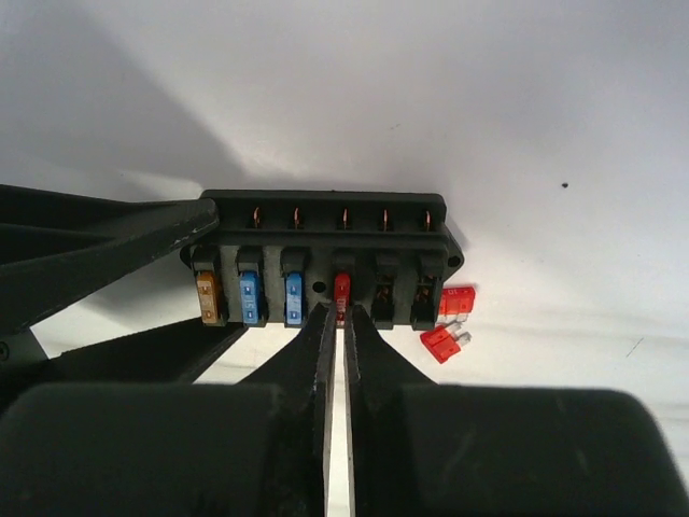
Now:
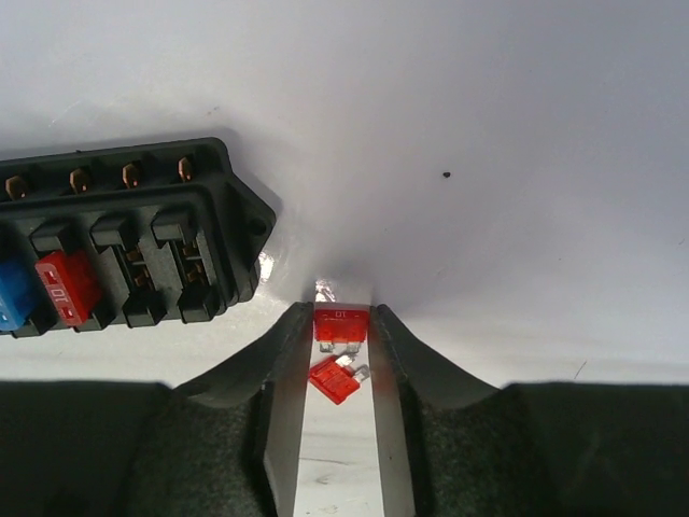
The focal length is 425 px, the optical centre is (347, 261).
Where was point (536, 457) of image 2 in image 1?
on the gripper
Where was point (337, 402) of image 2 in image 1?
[441, 362]
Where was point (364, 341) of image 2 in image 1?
[471, 312]
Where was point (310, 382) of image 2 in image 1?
[424, 345]
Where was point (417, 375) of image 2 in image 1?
on the gripper
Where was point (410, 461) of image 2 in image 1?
on the gripper
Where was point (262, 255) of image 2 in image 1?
hidden
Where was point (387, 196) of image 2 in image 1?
[515, 200]
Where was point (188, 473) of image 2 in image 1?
on the gripper
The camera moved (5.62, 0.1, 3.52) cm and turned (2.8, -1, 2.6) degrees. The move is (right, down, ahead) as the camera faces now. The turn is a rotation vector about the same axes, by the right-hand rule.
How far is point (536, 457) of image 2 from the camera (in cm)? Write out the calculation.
Same point in image 1: it moves with the camera, so can't triangulate
Depth ≈ 3.1 cm
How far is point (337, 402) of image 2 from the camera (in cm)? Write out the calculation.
Same point in image 1: (441, 362)
Lens distortion: small
Without the rotation = (441, 362) rotated by (-2.8, 1, -2.6) degrees = (455, 380)
Disparity in x = 455 - 337 = 118 px
Pixels from centre = 455 - 347 = 108 px
Depth = (focal length × move right - pixels from centre × move ahead) / disparity = (425 × 5.62 - 108 × 3.52) / 118 = (2388.5 - 380.16) / 118 = 2008.34 / 118 = 17.0 cm
